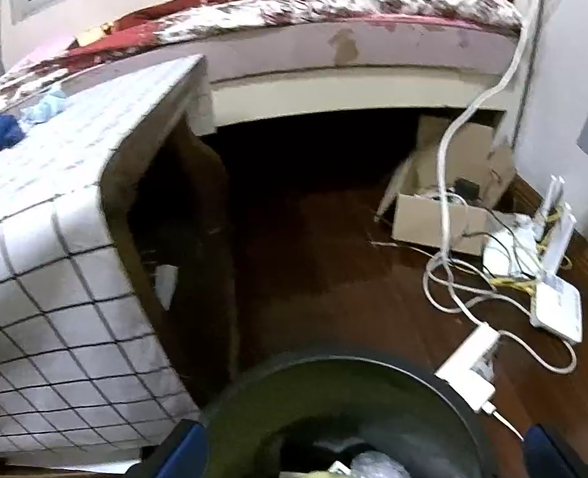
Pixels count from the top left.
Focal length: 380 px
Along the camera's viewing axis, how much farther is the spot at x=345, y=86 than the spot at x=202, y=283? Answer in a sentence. Along the optical axis, the spot at x=345, y=86 is offset behind the spot at x=202, y=283 by 0.111 m.
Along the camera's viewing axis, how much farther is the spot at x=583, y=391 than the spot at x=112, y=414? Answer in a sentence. Along the optical axis, the spot at x=583, y=391 is offset behind the spot at x=112, y=414 by 0.162 m.
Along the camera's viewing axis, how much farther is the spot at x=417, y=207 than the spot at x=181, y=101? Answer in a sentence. Along the optical axis, the spot at x=417, y=207 is offset behind the spot at x=181, y=101 by 0.351 m.
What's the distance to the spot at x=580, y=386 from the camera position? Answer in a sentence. From the viewpoint of this photo, the spot at x=580, y=386 is 0.472 m away.
